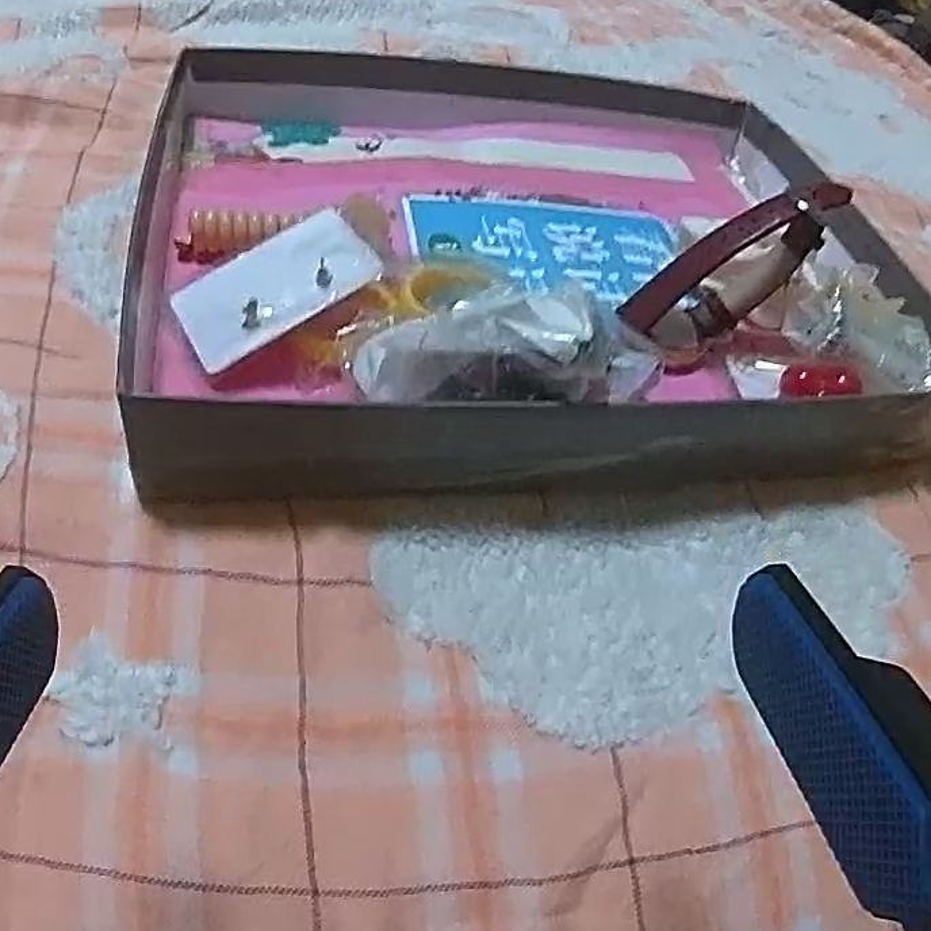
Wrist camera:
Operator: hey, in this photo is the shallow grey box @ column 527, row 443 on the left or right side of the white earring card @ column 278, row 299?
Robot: right
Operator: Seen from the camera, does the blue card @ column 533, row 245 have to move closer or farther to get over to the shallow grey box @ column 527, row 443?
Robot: closer
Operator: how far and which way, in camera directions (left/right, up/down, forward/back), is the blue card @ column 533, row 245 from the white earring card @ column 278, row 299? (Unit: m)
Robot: right 0.093 / up 0.027 / forward 0.078
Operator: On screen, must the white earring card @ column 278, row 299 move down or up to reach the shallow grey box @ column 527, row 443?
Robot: down
